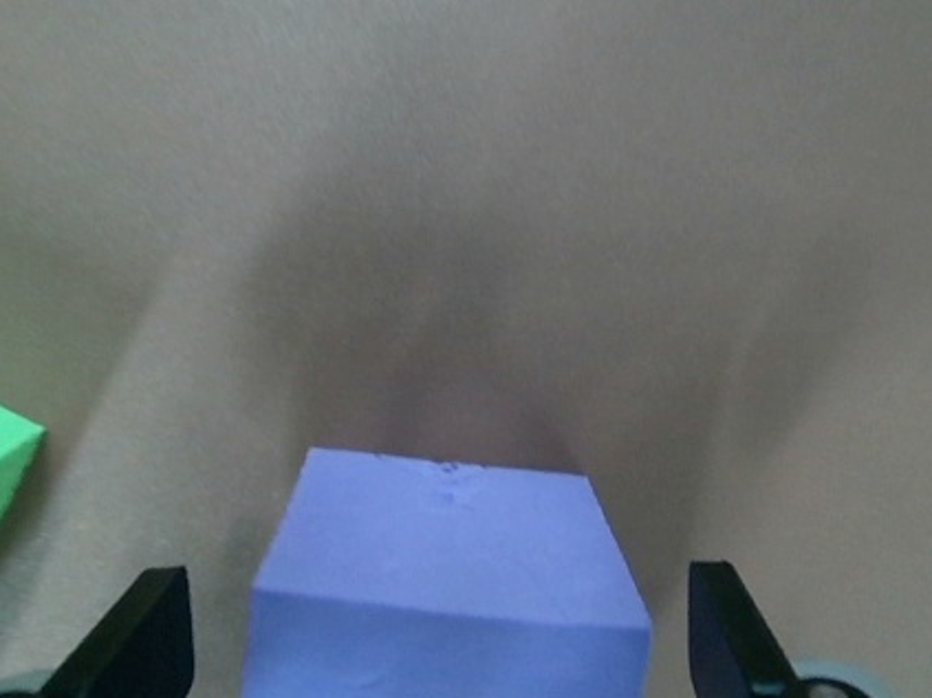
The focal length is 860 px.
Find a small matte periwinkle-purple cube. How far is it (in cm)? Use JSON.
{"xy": [450, 635], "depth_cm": 12.3}
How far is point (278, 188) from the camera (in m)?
0.171
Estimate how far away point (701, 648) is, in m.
0.141
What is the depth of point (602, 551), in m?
0.151
